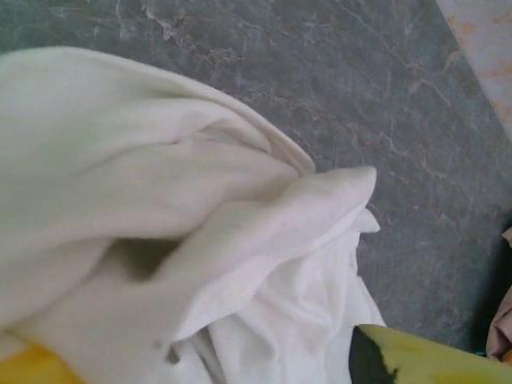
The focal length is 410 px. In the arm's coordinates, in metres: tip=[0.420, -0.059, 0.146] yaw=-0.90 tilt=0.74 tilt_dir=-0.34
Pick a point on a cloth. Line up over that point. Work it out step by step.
Cloth: pixel (90, 206)
Where the gripper would land: (96, 276)
Error right in the image ≈ 0.002 m
Error up in the image ≈ 0.025 m
Image right, in the arm's axes = (cos(yaw), sin(yaw)) = (cos(-0.90), sin(-0.90)) = (0.622, -0.783)
Image up, in the arm's axes = (-sin(yaw), cos(yaw)) = (0.783, 0.622)
Move = error right * image right + error up * image up = 0.002 * (0.622, -0.783) + 0.025 * (0.783, 0.622) = (0.021, 0.014) m
Target = tip + move = (0.420, -0.059) + (0.021, 0.014) = (0.441, -0.045) m
Distance to move = sqrt(0.021^2 + 0.014^2) = 0.025 m
Already lined up (within 0.02 m)? 0.025 >= 0.02, so no
